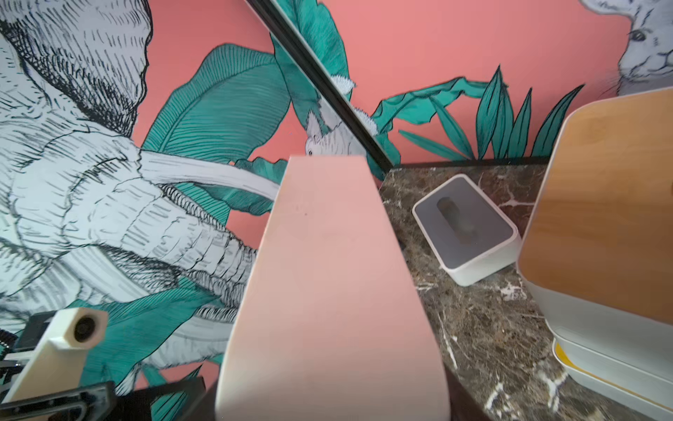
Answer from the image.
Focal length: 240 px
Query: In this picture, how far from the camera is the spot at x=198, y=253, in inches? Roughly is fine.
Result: 20
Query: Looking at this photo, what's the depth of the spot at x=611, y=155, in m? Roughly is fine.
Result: 0.13
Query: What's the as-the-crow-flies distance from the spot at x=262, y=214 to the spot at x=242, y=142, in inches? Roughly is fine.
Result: 6
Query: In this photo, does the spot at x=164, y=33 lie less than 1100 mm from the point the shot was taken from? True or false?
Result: true
